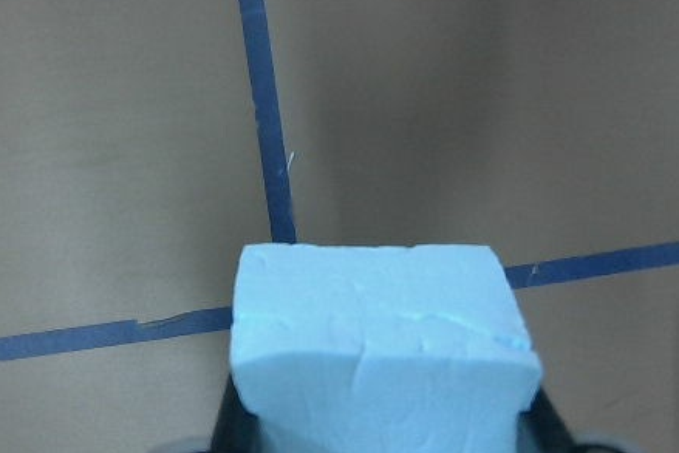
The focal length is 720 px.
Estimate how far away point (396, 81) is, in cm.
28.6
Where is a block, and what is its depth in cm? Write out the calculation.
Pixel: (387, 365)
Edge pixels: (234, 376), (539, 376)
Apparent span = 539 - 234 = 305 px
True span ≈ 5.6 cm
Distance from the camera = focal length * true span / apparent span = 720 * 5.6 / 305 = 13.2 cm
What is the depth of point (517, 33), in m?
0.286
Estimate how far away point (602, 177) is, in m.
0.295
